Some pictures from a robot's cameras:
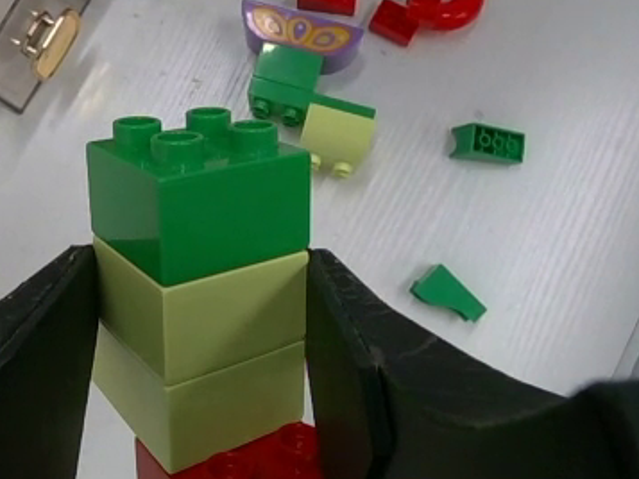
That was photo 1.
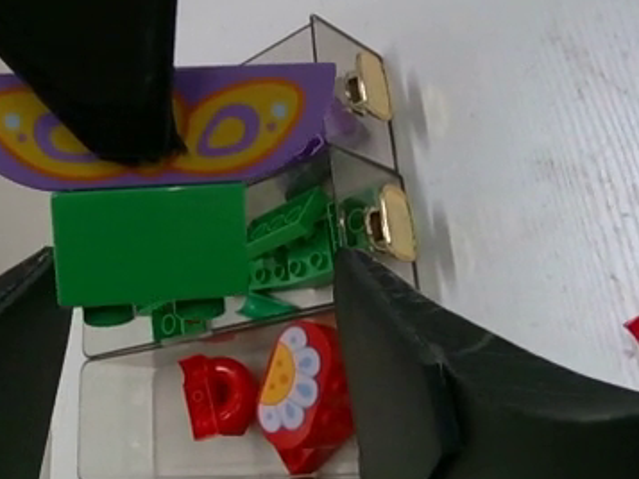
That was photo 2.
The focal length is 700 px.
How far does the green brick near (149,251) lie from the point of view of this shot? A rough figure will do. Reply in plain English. From where the picture was taken, the green brick near (149,251) is about 111 millimetres away.
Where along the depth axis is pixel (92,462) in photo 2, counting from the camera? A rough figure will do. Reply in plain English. The camera sees pixel (92,462) in photo 2 at a depth of 449 millimetres.
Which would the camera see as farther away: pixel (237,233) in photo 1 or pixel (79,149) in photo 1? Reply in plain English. Between pixel (237,233) in photo 1 and pixel (79,149) in photo 1, the greater distance from the camera belongs to pixel (79,149) in photo 1.
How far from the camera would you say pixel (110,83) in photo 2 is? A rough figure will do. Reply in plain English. Pixel (110,83) in photo 2 lies at roughly 97 millimetres from the camera.
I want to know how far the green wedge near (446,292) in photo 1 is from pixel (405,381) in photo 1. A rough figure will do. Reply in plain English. As the crow flies, the green wedge near (446,292) in photo 1 to pixel (405,381) in photo 1 is 282 millimetres.
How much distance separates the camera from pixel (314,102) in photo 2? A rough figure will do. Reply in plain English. Pixel (314,102) in photo 2 has a depth from the camera of 113 millimetres.
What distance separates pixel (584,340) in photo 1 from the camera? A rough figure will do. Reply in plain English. Seen from the camera, pixel (584,340) in photo 1 lies at a depth of 374 millimetres.
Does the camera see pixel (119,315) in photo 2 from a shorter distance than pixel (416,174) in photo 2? Yes
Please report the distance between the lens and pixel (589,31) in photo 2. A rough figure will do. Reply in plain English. Along the camera's viewing axis, pixel (589,31) in photo 2 is 350 millimetres out.
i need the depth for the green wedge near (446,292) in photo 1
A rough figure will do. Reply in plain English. Looking through the camera, the green wedge near (446,292) in photo 1 is about 358 millimetres away.
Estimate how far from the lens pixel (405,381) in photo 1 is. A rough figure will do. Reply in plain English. Pixel (405,381) in photo 1 sits 81 millimetres from the camera.
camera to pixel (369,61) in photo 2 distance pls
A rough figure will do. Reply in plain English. Pixel (369,61) in photo 2 is at a depth of 385 millimetres.
